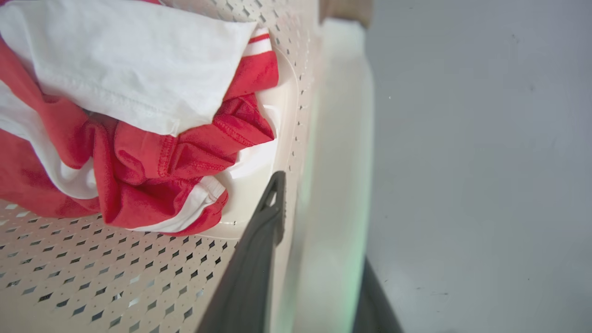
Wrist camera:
Depth estimate for pixel (x=197, y=188), please. (in cm) Leave out the unit. 19.3
Estimate depth: pixel (x=152, y=208). (in cm) Leave out the unit. 17.7
Farther one, pixel (x=141, y=194) or pixel (x=243, y=157)? pixel (x=243, y=157)
How far is pixel (x=112, y=186) from where the picture was taken (cm)? Leave out the unit. 16.7
